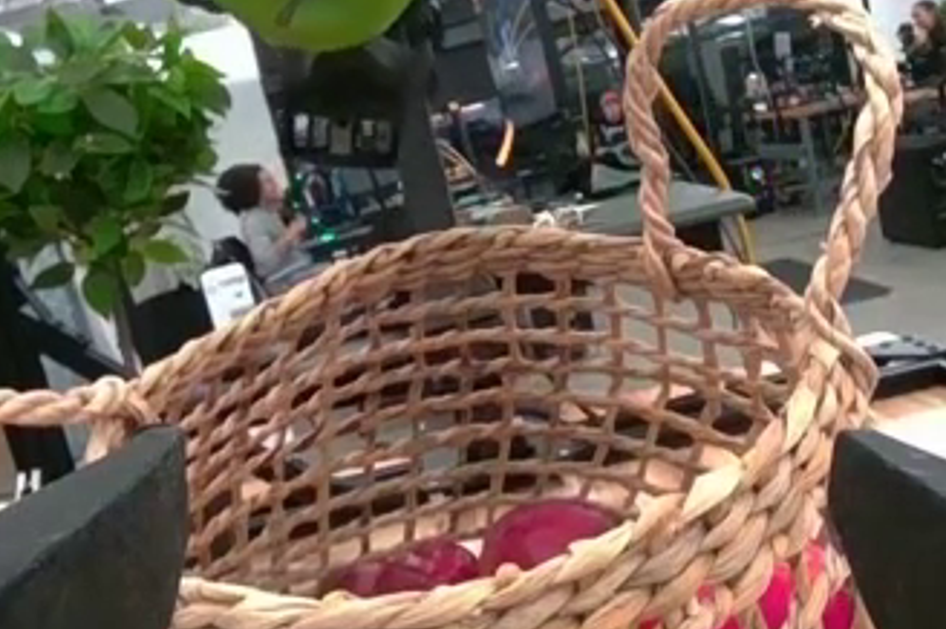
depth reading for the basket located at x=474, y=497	48.3 centimeters
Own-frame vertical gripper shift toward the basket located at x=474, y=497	down
